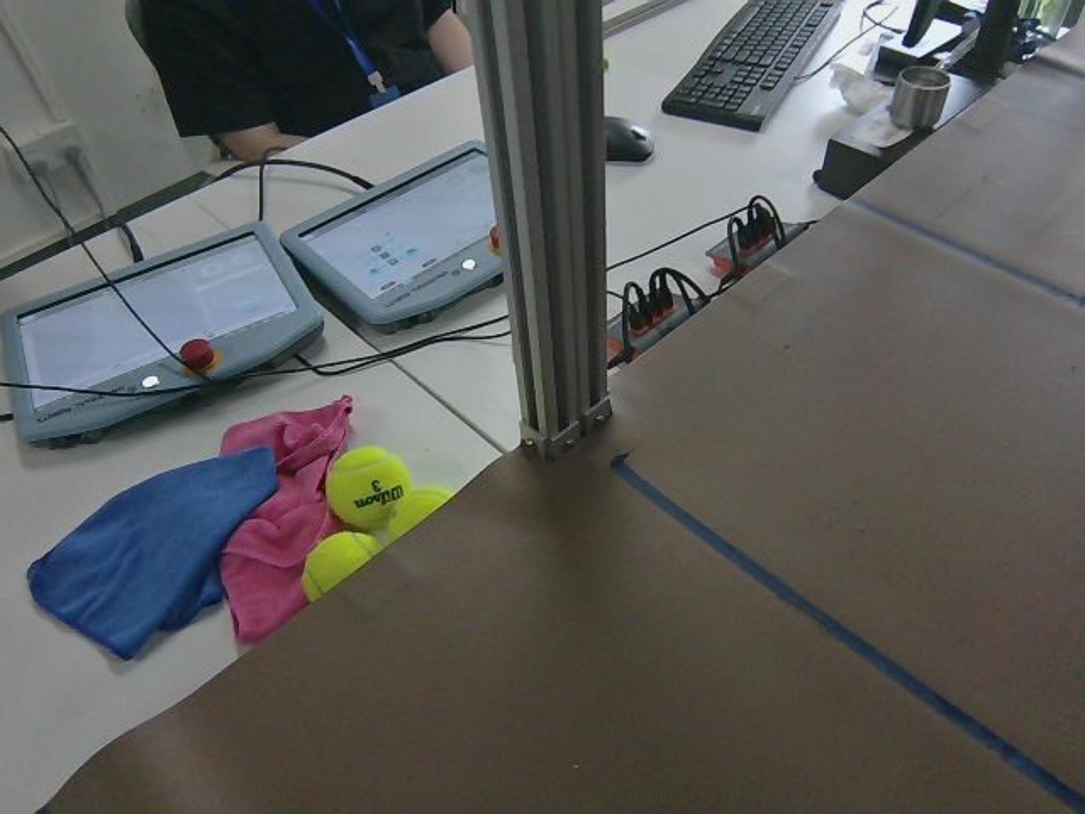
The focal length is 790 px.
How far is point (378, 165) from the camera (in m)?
0.971
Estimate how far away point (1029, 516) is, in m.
0.500
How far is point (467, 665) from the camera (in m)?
0.457
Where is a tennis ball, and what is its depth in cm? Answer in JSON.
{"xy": [367, 479], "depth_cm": 60.2}
